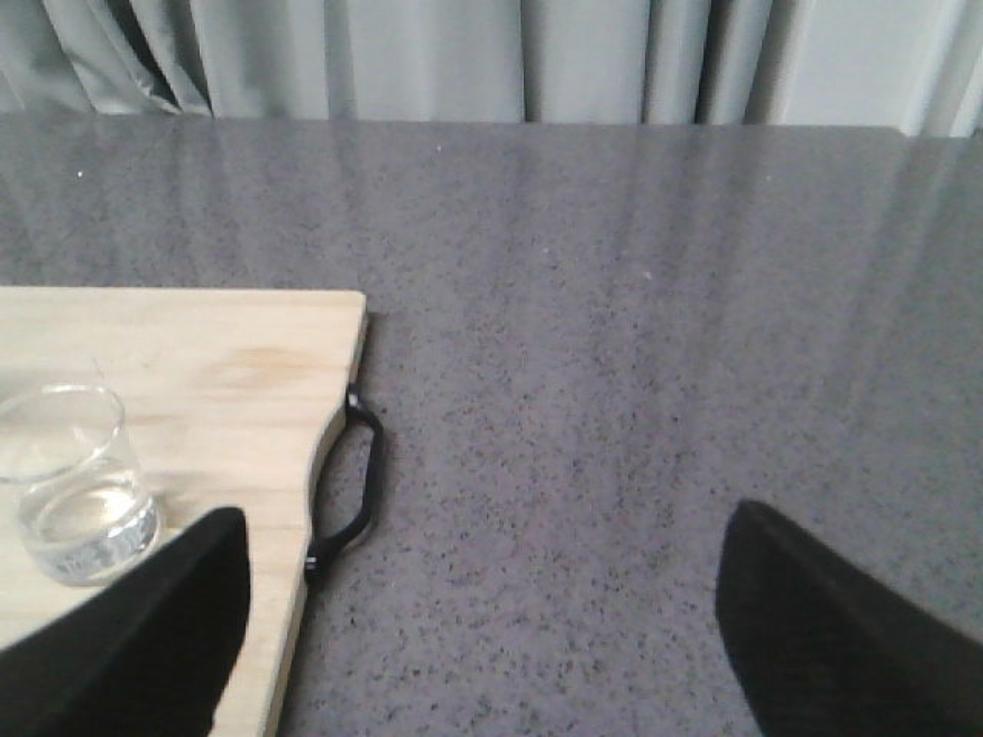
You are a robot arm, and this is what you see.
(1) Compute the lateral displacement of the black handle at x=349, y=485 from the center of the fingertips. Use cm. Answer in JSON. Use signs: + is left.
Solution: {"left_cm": 6.5}
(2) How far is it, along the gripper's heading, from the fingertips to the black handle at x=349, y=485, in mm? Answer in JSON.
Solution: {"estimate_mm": 202}
